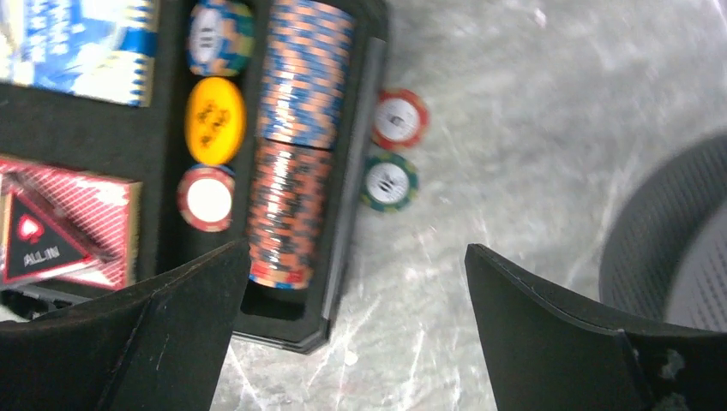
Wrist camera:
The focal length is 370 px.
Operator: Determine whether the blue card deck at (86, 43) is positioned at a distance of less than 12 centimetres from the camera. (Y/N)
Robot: N.
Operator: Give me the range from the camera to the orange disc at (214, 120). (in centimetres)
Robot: 20.4 centimetres.
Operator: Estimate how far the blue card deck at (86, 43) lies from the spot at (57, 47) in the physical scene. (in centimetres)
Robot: 1.6 centimetres.
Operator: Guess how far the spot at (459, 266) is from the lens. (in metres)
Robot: 0.260 metres.
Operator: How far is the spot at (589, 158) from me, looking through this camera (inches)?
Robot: 9.4 inches.
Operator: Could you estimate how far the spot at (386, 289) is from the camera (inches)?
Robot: 10.5 inches.
